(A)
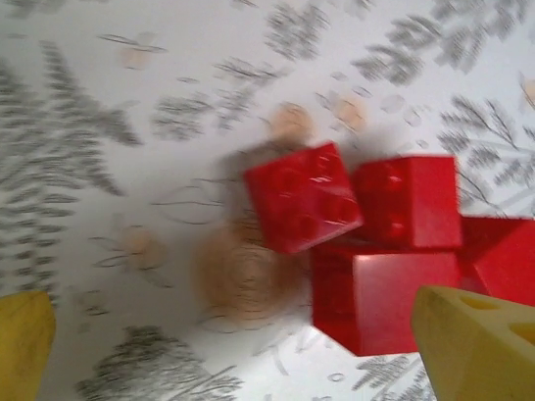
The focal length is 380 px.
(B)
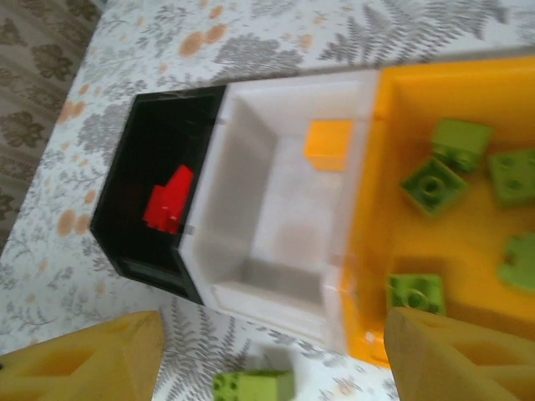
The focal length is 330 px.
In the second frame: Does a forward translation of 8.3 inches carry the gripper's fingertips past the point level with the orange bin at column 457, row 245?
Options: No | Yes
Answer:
Yes
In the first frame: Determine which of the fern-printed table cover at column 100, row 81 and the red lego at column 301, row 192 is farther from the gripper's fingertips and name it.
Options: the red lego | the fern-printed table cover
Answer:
the fern-printed table cover
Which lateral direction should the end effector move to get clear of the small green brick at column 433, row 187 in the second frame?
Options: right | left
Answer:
left
